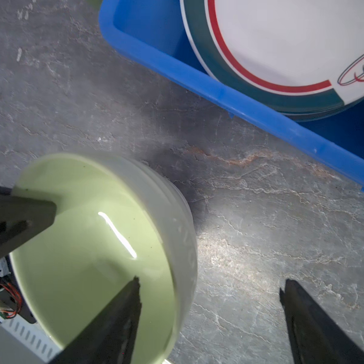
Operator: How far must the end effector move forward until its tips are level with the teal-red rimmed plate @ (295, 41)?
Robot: About 14.7 centimetres.
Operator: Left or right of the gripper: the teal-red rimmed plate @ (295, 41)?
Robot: Right.
